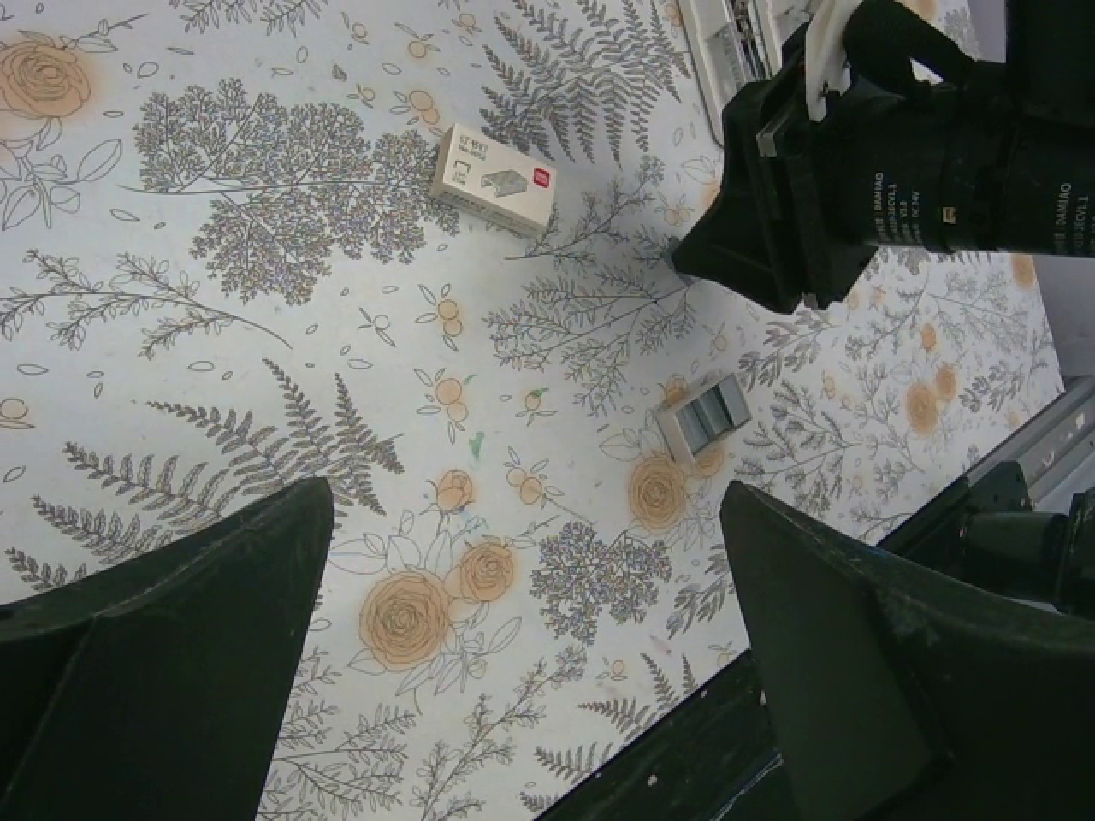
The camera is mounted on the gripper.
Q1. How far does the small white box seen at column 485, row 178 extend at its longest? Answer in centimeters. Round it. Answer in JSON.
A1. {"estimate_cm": 6}

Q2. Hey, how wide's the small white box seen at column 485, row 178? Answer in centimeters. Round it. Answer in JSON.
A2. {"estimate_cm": 3}

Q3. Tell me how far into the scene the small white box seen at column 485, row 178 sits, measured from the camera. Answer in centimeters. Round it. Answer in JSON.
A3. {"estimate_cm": 30}

